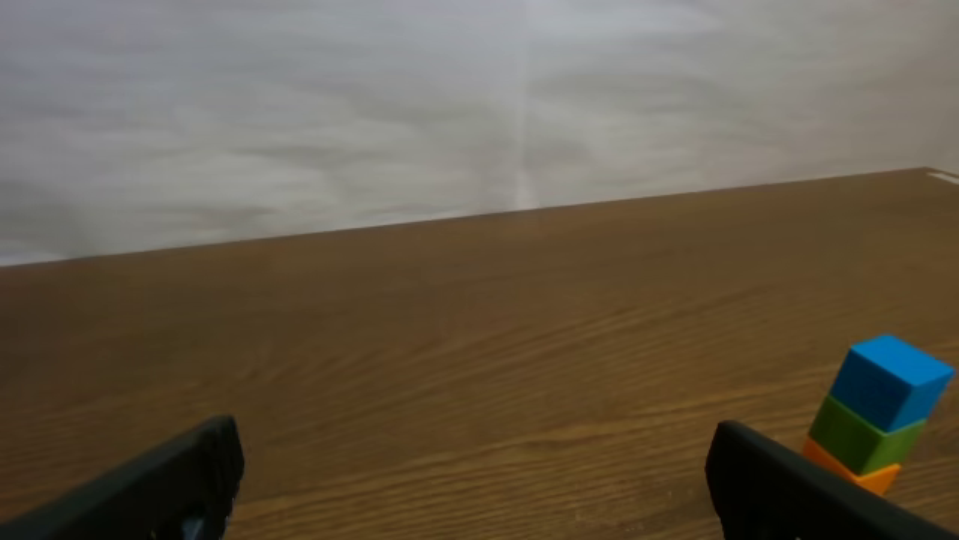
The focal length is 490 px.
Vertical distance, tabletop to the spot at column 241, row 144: 11.8 cm
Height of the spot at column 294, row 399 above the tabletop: 0.0 cm
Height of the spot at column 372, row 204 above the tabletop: 2.9 cm
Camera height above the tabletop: 26.0 cm
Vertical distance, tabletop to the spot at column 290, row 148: 10.9 cm
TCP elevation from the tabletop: 18.2 cm
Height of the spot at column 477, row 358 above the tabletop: 0.0 cm
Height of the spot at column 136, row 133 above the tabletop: 13.8 cm
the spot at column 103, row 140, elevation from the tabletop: 13.2 cm
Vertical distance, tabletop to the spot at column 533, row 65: 19.1 cm
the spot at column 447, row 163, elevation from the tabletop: 7.6 cm
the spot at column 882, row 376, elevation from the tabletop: 10.2 cm
